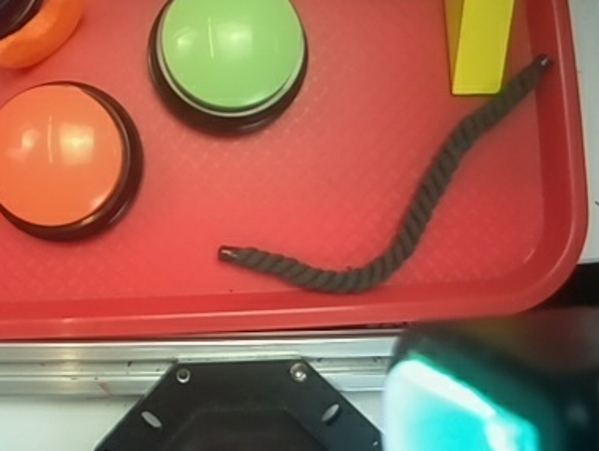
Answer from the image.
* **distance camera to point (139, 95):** 11 inches
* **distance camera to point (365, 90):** 12 inches
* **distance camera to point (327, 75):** 12 inches
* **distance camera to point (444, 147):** 12 inches
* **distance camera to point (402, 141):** 12 inches
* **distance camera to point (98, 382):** 11 inches
